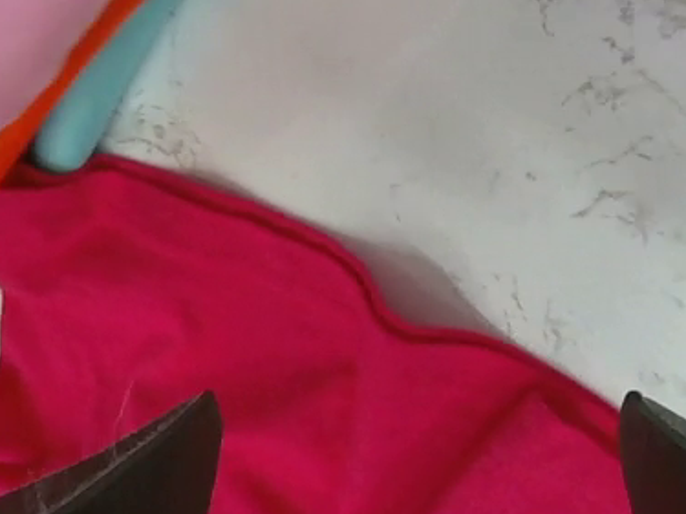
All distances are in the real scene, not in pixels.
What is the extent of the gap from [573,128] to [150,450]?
0.14 metres

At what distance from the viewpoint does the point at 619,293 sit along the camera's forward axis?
19.3cm

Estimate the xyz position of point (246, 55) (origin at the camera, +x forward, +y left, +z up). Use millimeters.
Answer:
(230, 29, 61)

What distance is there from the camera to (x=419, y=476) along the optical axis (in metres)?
0.23

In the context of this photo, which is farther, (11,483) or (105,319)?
(11,483)

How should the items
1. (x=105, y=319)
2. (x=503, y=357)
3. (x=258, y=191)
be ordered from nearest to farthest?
(x=503, y=357), (x=258, y=191), (x=105, y=319)

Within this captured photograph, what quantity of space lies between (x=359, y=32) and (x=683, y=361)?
0.13 m

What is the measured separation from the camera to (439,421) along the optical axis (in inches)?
8.78

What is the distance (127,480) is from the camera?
10.6 centimetres

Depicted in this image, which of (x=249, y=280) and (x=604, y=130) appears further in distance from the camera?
(x=249, y=280)

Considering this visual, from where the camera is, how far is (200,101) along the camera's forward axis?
24.1cm

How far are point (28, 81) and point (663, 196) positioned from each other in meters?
0.15

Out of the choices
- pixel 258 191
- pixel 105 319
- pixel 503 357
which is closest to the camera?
pixel 503 357

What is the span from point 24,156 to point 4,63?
0.10m

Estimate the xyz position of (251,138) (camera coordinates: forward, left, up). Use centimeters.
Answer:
(23.5, 2.8, 3.7)

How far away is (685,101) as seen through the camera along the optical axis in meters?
0.17

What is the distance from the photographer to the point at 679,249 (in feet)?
0.60

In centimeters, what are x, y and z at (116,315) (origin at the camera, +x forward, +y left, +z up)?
(27.0, 8.2, -2.2)

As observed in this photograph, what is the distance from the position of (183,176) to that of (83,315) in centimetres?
7.1

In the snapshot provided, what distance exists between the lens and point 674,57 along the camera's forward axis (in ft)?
0.57

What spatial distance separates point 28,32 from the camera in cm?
15.2

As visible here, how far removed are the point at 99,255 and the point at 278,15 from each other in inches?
4.16

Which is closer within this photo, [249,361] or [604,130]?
[604,130]
